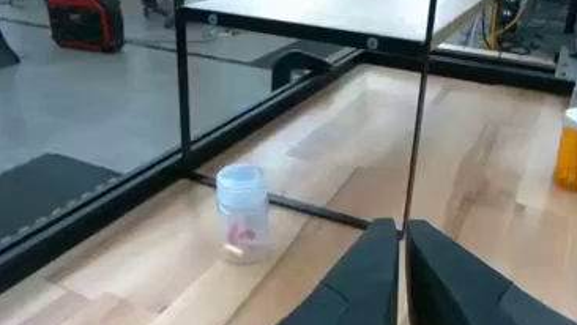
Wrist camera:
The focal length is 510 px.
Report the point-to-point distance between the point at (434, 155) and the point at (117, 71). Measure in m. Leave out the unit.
2.462
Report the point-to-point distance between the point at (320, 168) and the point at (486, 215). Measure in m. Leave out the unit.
0.133
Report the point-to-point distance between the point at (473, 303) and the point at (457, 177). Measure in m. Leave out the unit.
0.339
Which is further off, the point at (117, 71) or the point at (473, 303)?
point at (117, 71)
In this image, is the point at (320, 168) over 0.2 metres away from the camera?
Yep.
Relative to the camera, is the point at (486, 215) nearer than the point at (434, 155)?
Yep.
